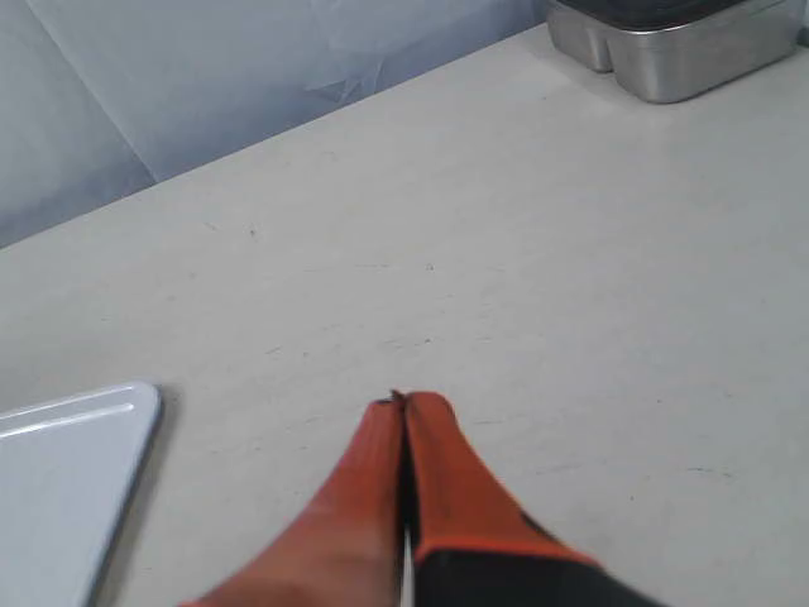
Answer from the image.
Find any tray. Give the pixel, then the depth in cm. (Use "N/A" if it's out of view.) (x=76, y=443), 39 cm
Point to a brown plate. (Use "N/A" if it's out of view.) N/A
